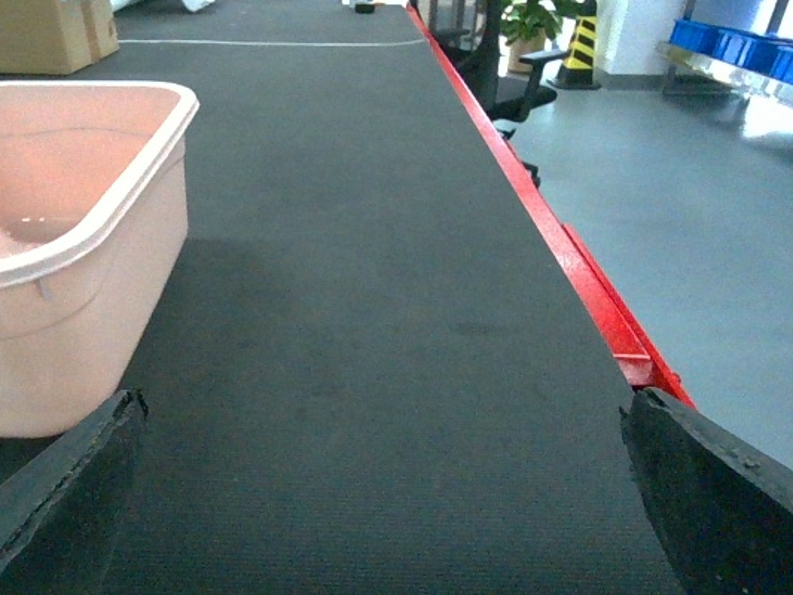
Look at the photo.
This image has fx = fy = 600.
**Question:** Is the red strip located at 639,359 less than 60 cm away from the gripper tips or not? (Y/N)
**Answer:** Y

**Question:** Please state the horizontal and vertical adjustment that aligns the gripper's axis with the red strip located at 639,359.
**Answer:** 22.9 cm right and 21.9 cm down

